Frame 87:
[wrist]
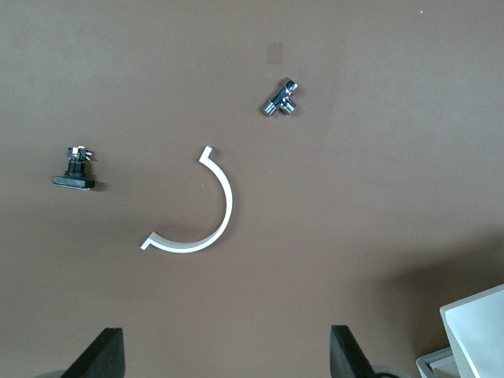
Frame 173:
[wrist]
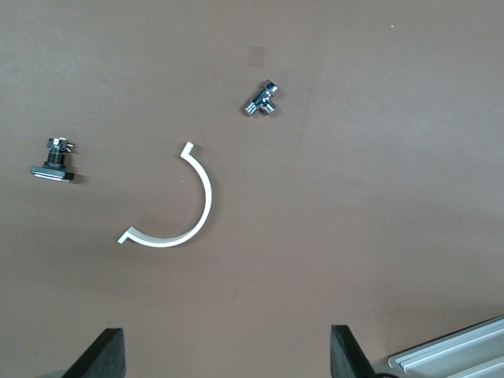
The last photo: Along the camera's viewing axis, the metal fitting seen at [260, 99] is 54.0 centimetres out.
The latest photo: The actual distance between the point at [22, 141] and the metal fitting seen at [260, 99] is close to 37.7 centimetres.
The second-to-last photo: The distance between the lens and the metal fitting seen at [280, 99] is 51.7 centimetres.
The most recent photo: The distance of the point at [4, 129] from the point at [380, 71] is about 59.3 centimetres.
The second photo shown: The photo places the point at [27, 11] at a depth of 52.1 centimetres.
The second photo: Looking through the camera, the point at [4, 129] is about 54.0 centimetres away.
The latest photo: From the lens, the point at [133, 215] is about 56.7 centimetres away.
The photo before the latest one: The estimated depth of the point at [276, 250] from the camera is 57.3 centimetres.
